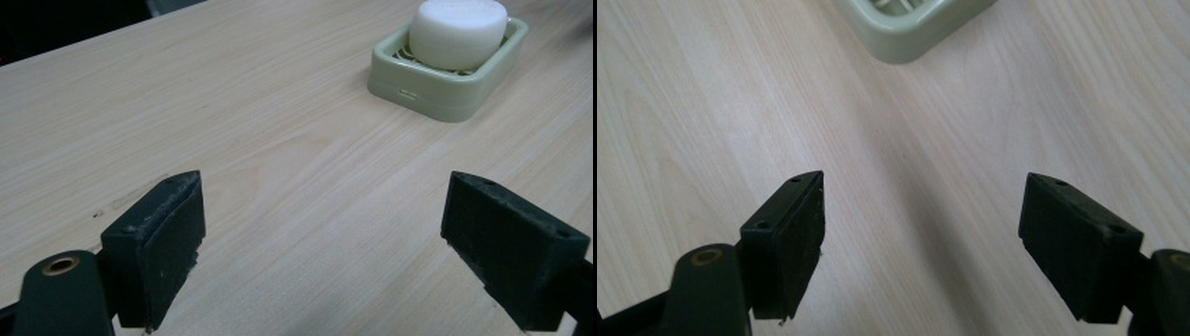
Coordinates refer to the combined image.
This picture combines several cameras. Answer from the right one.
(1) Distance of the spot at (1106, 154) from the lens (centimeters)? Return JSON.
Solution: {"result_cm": 15.8}
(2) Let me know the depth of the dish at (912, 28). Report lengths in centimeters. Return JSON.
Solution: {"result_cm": 13.2}
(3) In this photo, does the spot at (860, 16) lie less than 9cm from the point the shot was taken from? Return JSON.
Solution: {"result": false}
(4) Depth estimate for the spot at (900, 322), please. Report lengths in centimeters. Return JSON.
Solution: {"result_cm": 16.0}
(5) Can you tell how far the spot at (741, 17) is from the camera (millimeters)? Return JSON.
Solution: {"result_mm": 170}
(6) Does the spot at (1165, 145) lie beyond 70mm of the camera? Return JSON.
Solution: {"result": true}
